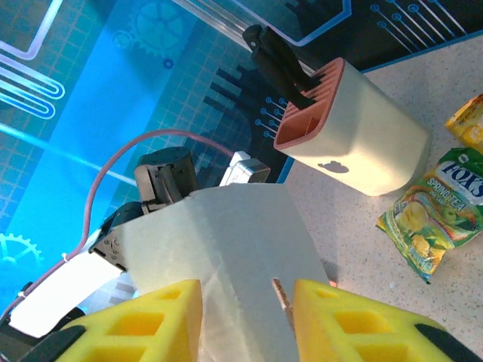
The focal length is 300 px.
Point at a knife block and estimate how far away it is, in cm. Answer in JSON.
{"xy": [355, 136], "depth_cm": 39.8}
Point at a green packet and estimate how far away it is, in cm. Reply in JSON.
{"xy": [435, 218], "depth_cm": 36.3}
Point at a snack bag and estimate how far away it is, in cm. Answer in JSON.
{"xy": [465, 124], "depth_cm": 39.5}
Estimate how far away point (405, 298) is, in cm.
39.4
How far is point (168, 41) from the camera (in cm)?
76.9
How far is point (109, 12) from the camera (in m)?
0.717
